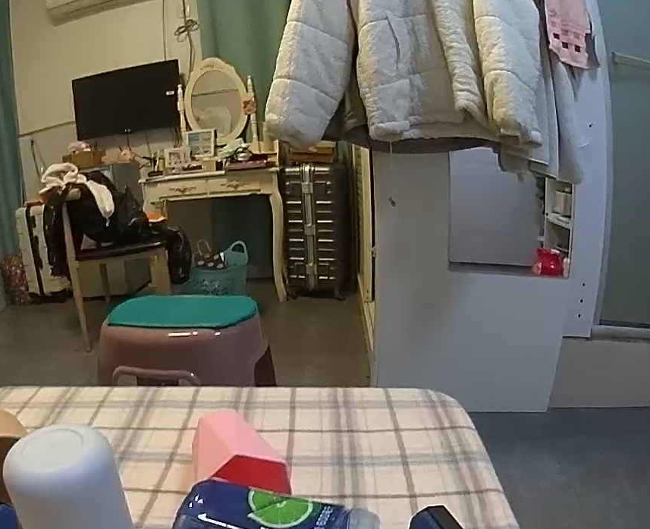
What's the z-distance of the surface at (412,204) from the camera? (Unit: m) 1.248
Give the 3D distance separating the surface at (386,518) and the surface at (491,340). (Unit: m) 1.125
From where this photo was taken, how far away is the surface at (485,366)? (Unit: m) 1.351
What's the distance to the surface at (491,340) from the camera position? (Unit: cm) 133.2
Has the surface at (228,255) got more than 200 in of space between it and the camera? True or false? false
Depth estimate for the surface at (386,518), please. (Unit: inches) 11.8
